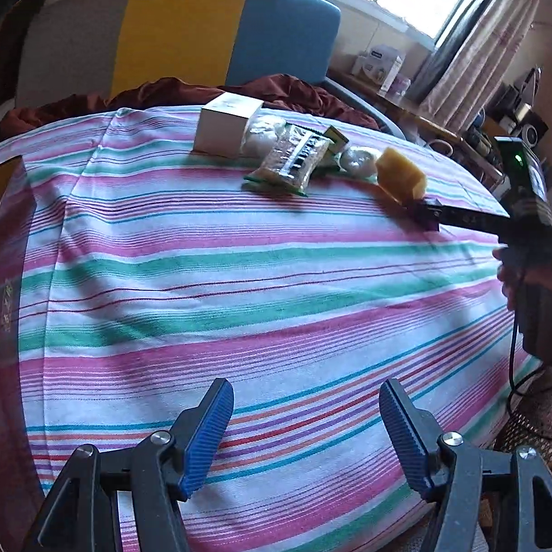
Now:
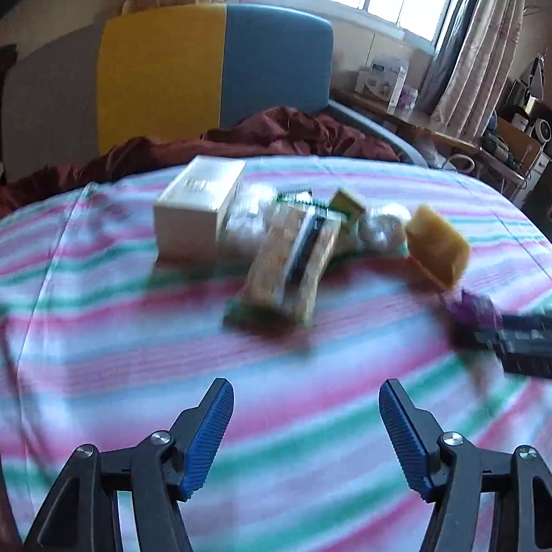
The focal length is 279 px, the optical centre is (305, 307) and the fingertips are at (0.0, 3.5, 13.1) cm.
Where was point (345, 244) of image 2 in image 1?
[330, 160]
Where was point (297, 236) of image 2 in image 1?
[298, 144]
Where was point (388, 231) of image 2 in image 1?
[362, 161]
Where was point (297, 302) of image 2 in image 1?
[296, 179]
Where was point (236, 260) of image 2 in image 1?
[252, 157]
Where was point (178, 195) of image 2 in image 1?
[218, 107]
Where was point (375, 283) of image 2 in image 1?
[350, 191]
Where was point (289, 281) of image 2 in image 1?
[291, 168]
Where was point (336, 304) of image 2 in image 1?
[321, 194]
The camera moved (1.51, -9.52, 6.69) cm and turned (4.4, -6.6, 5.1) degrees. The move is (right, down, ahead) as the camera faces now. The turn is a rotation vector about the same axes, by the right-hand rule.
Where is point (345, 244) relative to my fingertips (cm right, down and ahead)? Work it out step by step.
Same point in image 1: (330, 160)
Lens distortion: too large to triangulate
Depth ≈ 23.1 cm
Right of the camera = (x - centre x) · depth / focal length = (345 - 305) · 23.1 / 279 = 3.3 cm
Down from the camera = (y - centre y) · depth / focal length = (244 - 307) · 23.1 / 279 = -5.2 cm
From the fingertips = (right, down, depth) - fingertips = (3.3, -5.2, 23.1) - (0.0, 3.5, 13.1) = (3.3, -8.7, 10.0) cm
Is that point where the fingertips would close? no
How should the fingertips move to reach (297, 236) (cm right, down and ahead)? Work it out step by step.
Same point in image 1: (298, 144)
Lens distortion: too large to triangulate
Depth ≈ 19.1 cm
Right of the camera = (x - centre x) · depth / focal length = (297 - 305) · 19.1 / 279 = -0.5 cm
Down from the camera = (y - centre y) · depth / focal length = (236 - 307) · 19.1 / 279 = -4.9 cm
From the fingertips = (right, down, depth) - fingertips = (-0.5, -4.9, 19.1) - (0.0, 3.5, 13.1) = (-0.5, -8.4, 6.0) cm
Is that point where the fingertips would close? no
